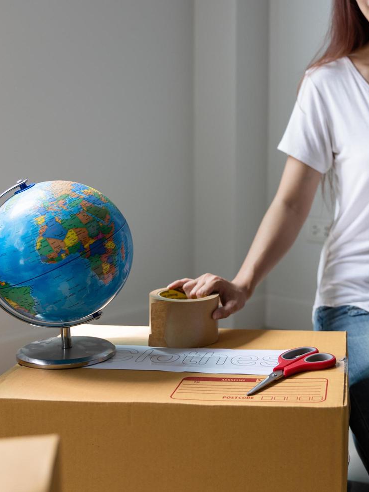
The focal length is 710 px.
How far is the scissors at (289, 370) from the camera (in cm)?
102.5
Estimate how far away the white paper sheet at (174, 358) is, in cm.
107.2
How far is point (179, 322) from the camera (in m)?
1.15
